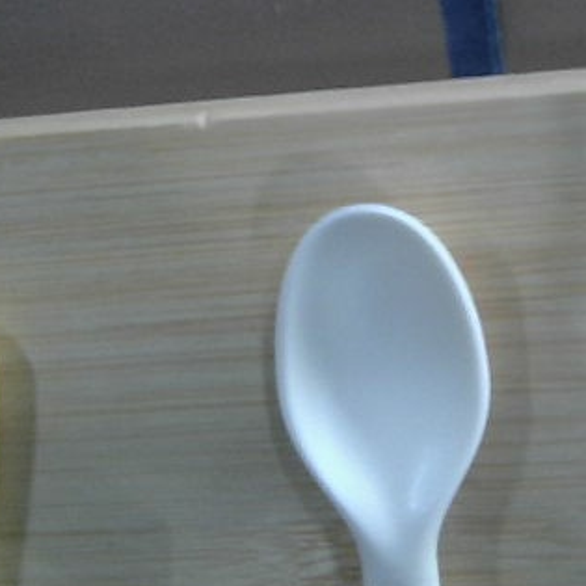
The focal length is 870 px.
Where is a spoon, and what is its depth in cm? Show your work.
Position in the image: (382, 352)
Opposite edges: (281, 406), (488, 406)
Size in pixels = 488 - 281 = 207 px
Real size ≈ 3.3 cm
Depth = focal length × real size / size in pixels = 870 × 3.3 / 207 = 13.9 cm
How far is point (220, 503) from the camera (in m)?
0.150
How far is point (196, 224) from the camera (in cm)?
14.2
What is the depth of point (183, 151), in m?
0.140
